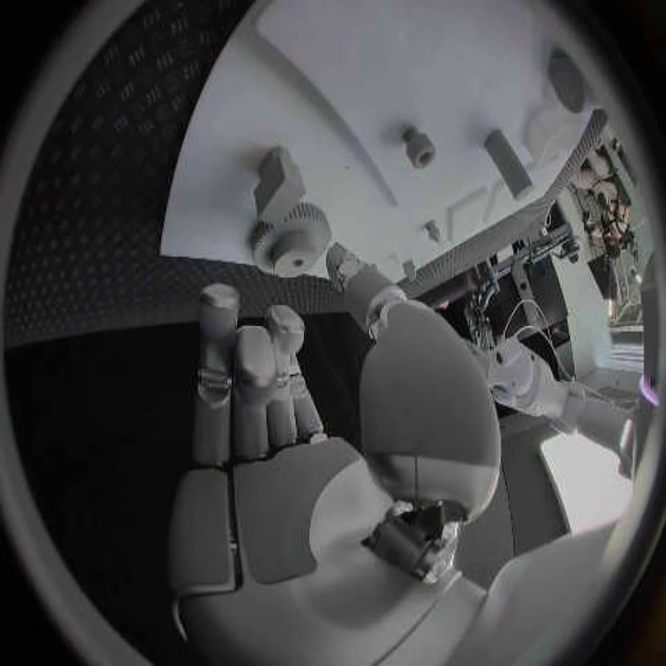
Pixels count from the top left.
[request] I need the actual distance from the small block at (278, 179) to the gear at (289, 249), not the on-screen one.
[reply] 5.1 cm
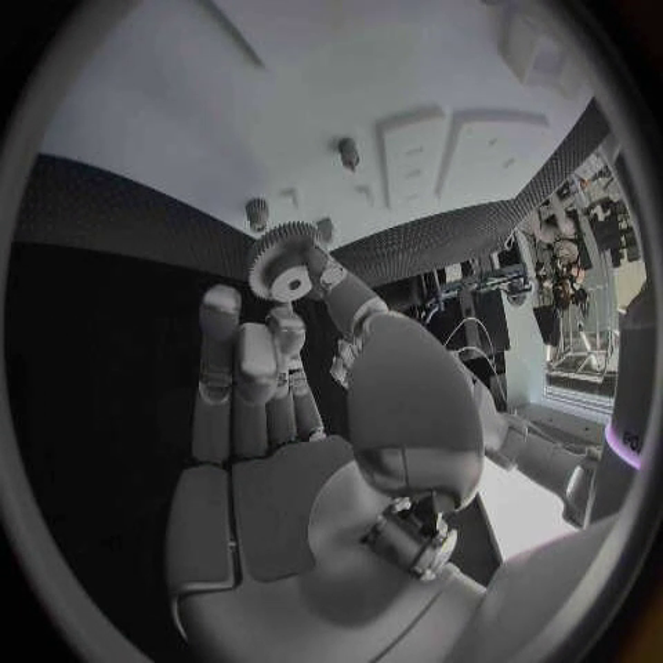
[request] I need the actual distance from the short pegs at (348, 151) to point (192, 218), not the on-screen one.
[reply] 15.3 cm
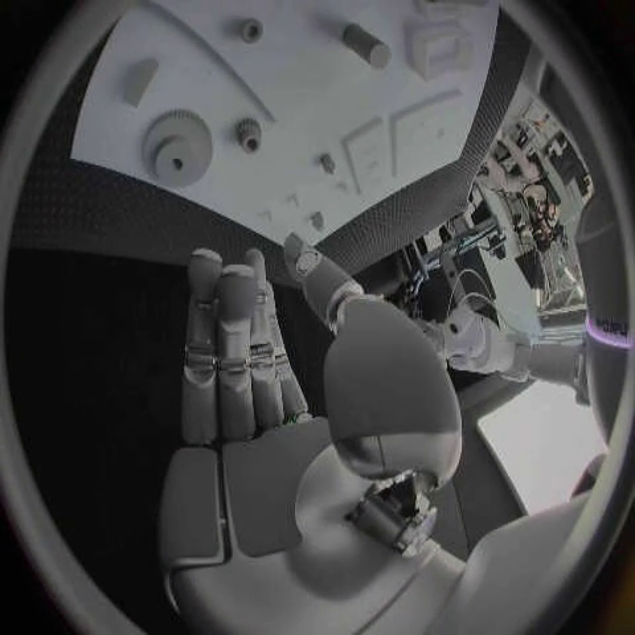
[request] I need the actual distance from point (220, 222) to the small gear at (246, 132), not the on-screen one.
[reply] 11.9 cm
